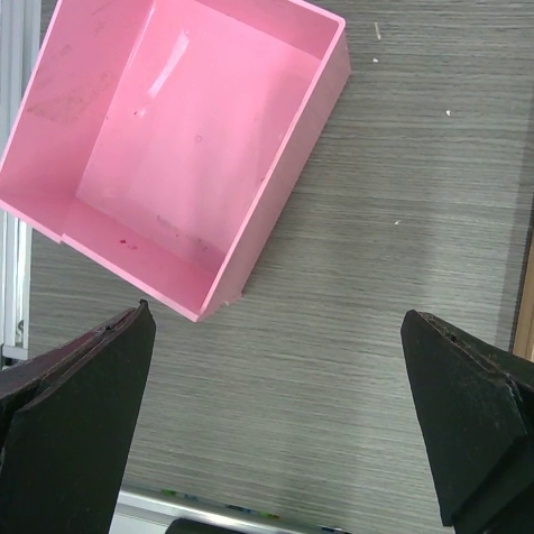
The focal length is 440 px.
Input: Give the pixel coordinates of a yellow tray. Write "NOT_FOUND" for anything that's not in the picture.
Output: NOT_FOUND
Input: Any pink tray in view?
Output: yep
